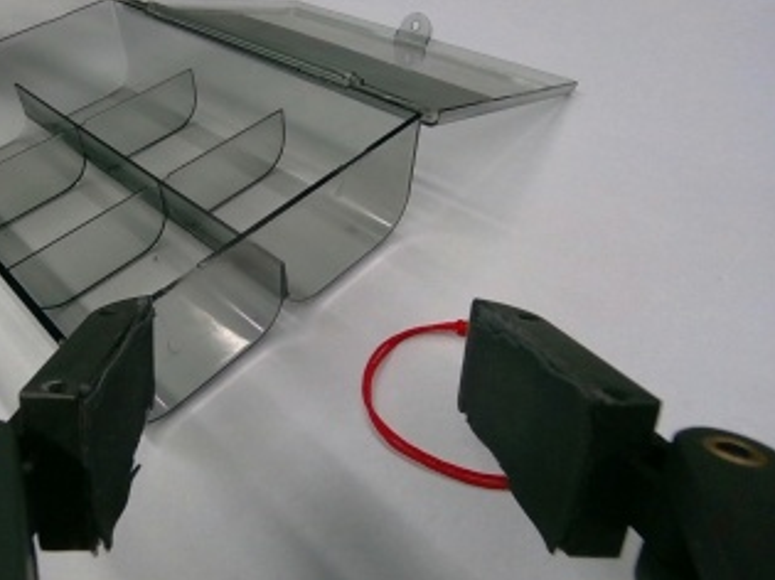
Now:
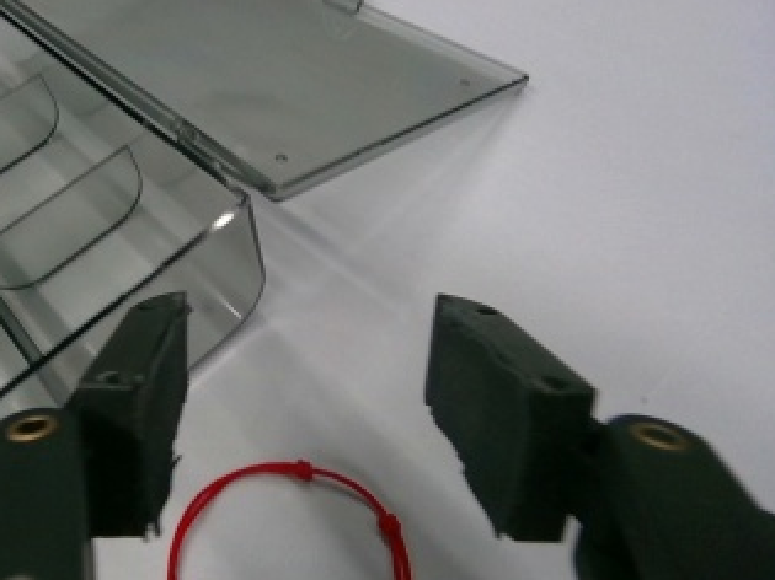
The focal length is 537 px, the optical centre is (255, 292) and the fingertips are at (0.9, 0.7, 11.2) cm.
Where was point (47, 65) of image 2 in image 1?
[202, 57]
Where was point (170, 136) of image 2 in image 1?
[342, 83]
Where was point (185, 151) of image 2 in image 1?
[356, 91]
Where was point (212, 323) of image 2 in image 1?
[357, 239]
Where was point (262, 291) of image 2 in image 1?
[404, 209]
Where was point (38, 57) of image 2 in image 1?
[192, 53]
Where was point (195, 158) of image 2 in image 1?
[363, 96]
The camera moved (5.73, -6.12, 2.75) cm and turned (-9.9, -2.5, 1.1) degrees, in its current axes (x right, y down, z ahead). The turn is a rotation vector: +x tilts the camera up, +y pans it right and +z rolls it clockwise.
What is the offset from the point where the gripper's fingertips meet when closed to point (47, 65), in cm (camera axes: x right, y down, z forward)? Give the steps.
Same point in image 1: (202, 57)
Lens distortion: small
Without the rotation = (202, 57) rotated by (9.9, 2.5, -1.1) degrees = (216, -62)
Disparity in x = 216 − 47 = 169 px
Pixels from centre = 216 − 255 = -39 px
Depth = (focal length × move right − pixels from centre × move ahead) / disparity = (537 × 5.73 − (-39) × 2.75) / 169 = (3077.01 − (-107.25)) / 169 = 3184.26 / 169 = 18.8 cm
Right of the camera = (x − centre x) × depth / focal length = (47 − 255) × 18.8 / 537 = -7.3 cm
Down from the camera = (y − centre y) × depth / focal length = (65 − 292) × 18.8 / 537 = -7.9 cm
From the fingertips = (right, down, depth) − fingertips = (-7.3, -7.9, 18.8) − (0.9, 0.7, 11.2) = (-8.2, -8.6, 7.6) cm
If I closed now, would that point be between the fingertips? no
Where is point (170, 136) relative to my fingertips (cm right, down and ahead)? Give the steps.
Same point in image 1: (342, 83)
Lens distortion: small
Without the rotation = (342, 83) rotated by (9.9, 2.5, -1.1) degrees = (370, -37)
Disparity in x = 370 − 170 = 200 px
Pixels from centre = 370 − 255 = 115 px
Depth = (focal length × move right − pixels from centre × move ahead) / disparity = (537 × 5.73 − 115 × 2.75) / 200 = (3077.01 − 316.25) / 200 = 2760.76 / 200 = 13.8 cm
Right of the camera = (x − centre x) × depth / focal length = (170 − 255) × 13.8 / 537 = -2.2 cm
Down from the camera = (y − centre y) × depth / focal length = (136 − 292) × 13.8 / 537 = -4.0 cm
From the fingertips = (right, down, depth) − fingertips = (-2.2, -4.0, 13.8) − (0.9, 0.7, 11.2) = (-3.1, -4.7, 2.6) cm
If I closed now, would that point be between the fingertips? no
